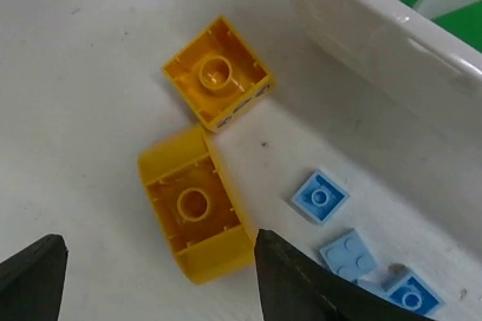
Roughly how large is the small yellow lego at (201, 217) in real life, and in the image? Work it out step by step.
True size ≈ 5.8 cm
Edge pixels: (165, 141), (228, 273)
Apparent size = sqrt((228 - 165)^2 + (273 - 141)^2) = 146 px
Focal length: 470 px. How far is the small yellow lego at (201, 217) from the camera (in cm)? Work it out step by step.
Distance from the camera = focal length * true size / apparent size = 470 * 5.8 / 146 = 18.7 cm
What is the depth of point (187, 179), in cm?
18.4
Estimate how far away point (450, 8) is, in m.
0.169
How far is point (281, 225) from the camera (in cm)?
19.1
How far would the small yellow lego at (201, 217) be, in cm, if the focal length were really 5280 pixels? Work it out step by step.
Distance from the camera = focal length * true size / apparent size = 5280 * 5.8 / 146 = 209.8 cm
